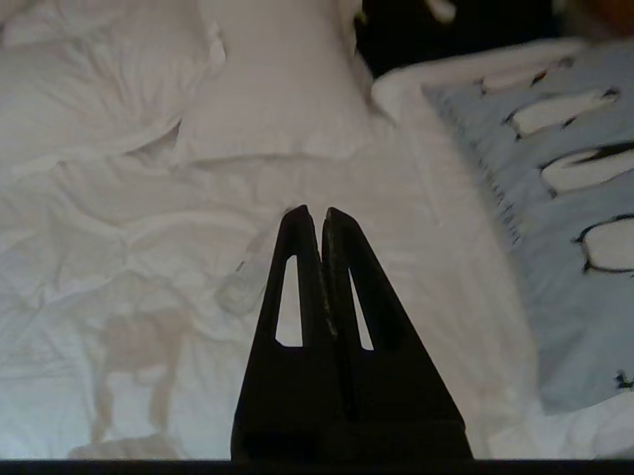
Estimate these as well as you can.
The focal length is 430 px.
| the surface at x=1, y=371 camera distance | 66 centimeters |
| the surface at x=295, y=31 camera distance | 92 centimeters |
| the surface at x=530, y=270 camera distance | 54 centimeters |
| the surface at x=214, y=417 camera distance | 60 centimeters |
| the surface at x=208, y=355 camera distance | 65 centimeters |
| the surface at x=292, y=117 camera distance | 87 centimeters |
